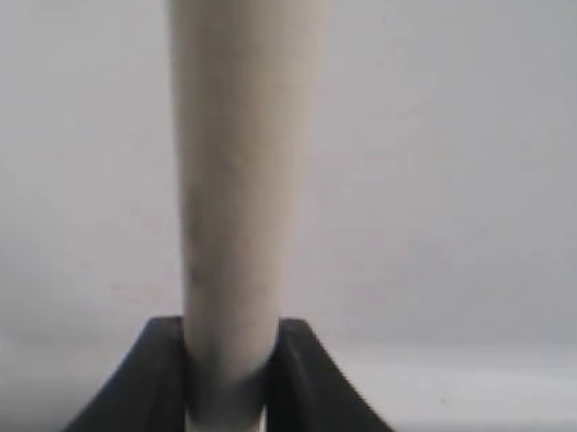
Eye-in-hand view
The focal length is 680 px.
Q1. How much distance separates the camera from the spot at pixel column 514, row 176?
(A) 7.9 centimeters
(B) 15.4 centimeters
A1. B

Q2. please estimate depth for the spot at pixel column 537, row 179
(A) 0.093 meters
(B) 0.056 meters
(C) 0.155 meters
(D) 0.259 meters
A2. C

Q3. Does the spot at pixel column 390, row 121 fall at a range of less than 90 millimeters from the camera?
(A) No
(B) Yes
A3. A

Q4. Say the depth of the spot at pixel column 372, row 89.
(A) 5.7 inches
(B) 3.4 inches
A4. A

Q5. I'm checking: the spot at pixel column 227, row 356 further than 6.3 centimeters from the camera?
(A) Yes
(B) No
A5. A

